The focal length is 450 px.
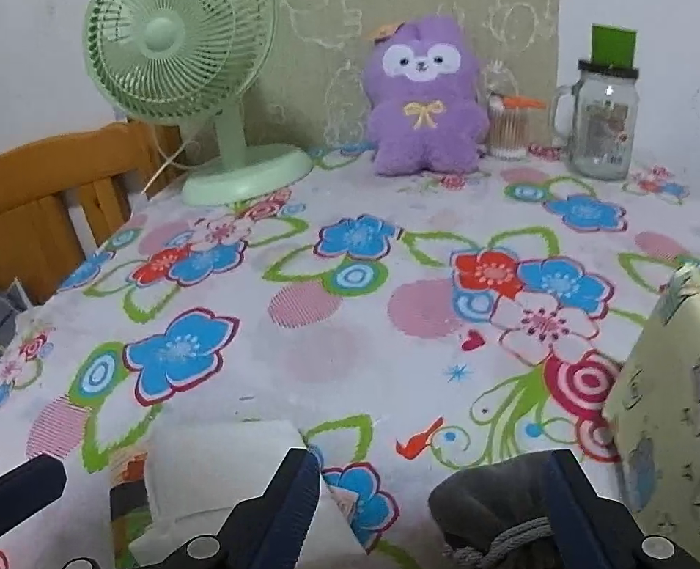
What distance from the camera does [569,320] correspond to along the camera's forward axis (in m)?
0.264

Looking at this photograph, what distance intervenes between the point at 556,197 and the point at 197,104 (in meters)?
0.388

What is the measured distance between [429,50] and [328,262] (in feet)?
1.018

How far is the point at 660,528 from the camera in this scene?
112 millimetres

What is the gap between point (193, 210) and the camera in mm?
515

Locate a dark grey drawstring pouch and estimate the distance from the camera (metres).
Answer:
[499,538], 0.115 metres

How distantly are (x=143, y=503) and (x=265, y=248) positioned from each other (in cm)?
26.2

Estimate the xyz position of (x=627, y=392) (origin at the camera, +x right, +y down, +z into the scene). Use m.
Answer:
(0.117, 0.044, 0.162)

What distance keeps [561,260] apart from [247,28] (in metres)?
0.361

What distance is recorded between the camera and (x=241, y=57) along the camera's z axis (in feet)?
1.337

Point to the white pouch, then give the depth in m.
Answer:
[228,465], 0.159 m

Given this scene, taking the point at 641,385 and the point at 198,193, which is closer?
the point at 641,385

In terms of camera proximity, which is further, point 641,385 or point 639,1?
point 639,1

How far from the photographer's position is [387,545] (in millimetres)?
164

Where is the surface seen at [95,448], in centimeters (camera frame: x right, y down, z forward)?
(-15.9, 9.1, 23.0)

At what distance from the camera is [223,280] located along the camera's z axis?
0.363 metres

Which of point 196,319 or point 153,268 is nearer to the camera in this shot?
point 196,319

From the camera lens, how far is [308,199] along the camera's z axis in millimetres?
482

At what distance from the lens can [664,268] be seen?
0.301m
